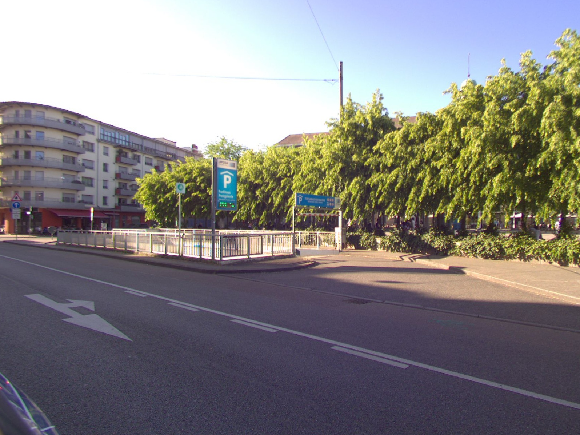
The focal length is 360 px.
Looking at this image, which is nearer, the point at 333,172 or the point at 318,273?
the point at 318,273

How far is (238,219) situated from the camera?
30.4m

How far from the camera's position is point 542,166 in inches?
482

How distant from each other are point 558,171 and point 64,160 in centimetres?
6282

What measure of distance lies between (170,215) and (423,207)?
2632 cm

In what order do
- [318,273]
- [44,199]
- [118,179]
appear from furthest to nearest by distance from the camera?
1. [118,179]
2. [44,199]
3. [318,273]

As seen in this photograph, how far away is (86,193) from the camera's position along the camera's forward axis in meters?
60.0

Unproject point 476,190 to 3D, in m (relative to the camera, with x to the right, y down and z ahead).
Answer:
(7.36, -1.04, 13.99)

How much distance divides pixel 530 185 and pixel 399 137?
242 inches

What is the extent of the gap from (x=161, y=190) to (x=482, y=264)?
31.1 m

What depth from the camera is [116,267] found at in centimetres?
1397

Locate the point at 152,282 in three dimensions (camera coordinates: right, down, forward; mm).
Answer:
(-3808, 1743, 10281)

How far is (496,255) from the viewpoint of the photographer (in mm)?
13894

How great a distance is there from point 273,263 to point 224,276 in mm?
2557

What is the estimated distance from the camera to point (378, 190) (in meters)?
18.5

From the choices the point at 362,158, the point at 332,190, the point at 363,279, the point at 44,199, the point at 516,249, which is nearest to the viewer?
the point at 363,279

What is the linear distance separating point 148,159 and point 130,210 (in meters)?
12.0

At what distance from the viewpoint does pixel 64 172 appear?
56.4m

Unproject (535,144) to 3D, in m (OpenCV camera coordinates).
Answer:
(8.54, -2.47, 12.21)

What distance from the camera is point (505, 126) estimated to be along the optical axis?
42.0ft

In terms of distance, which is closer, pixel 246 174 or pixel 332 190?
pixel 332 190

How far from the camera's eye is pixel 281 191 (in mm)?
26735

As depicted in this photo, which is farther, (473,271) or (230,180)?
(230,180)
